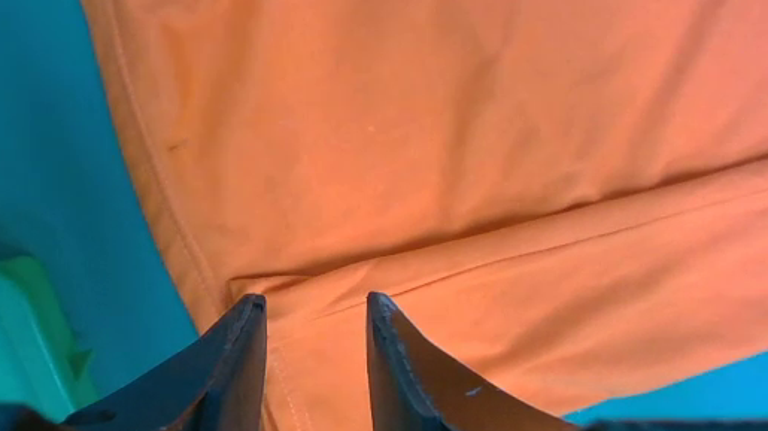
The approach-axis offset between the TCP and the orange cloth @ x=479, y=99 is 13.5 cm.
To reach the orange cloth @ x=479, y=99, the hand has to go right.
